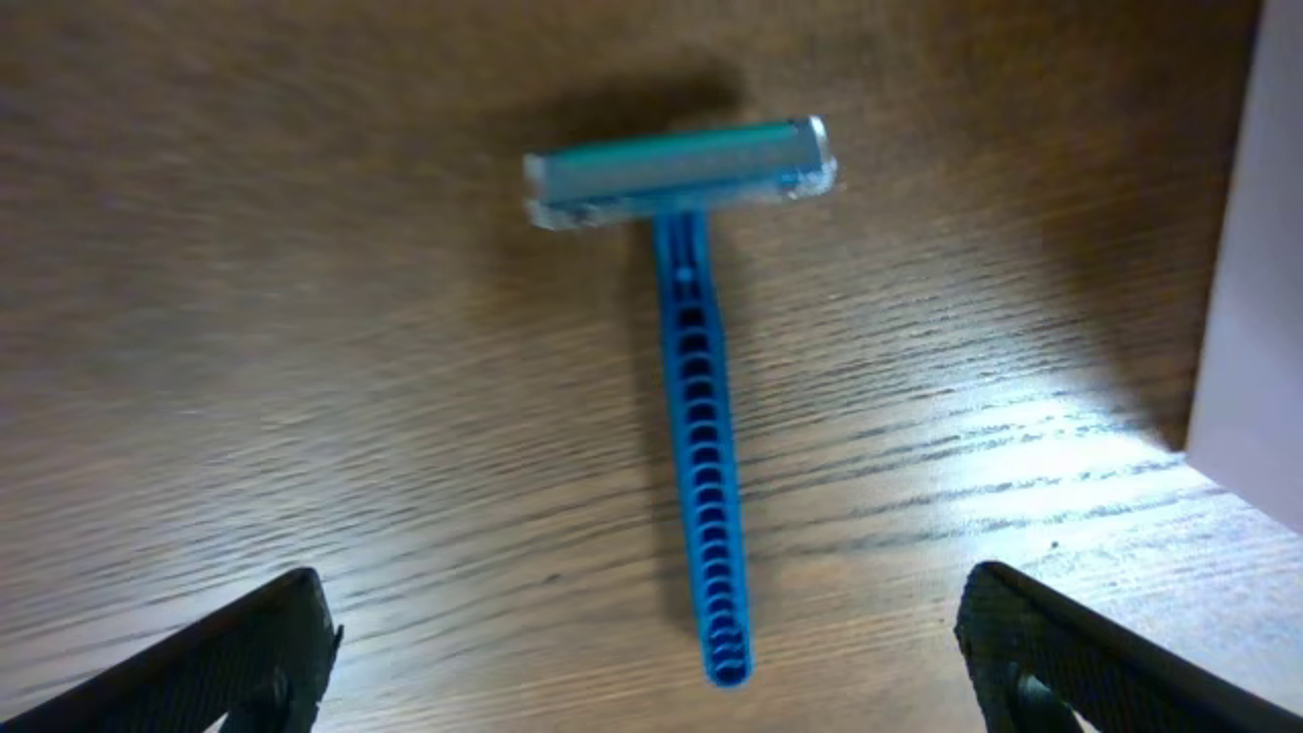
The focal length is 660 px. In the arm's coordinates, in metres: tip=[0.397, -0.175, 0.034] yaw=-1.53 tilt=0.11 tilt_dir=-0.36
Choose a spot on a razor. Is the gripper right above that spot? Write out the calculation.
Razor: at (666, 176)
Spot straight below the gripper: (639, 466)
Error right in the picture ≈ 0.003 m
Error up in the picture ≈ 0.057 m
Picture right, in the arm's axes = (cos(yaw), sin(yaw)) = (cos(-1.53), sin(-1.53)) = (0.041, -0.999)
Picture up, in the arm's axes = (-sin(yaw), cos(yaw)) = (0.999, 0.041)
Move = error right × picture right + error up × picture up = 0.003 × (0.041, -0.999) + 0.057 × (0.999, 0.041) = (0.057, -0.001) m
Goal = tip + move = (0.397, -0.175) + (0.057, -0.001) = (0.454, -0.176) m
Distance to move = √(0.057² + (-0.001)²) = 0.057 m
Lined up (within 0.02 m)? 0.057 ≥ 0.02, so no
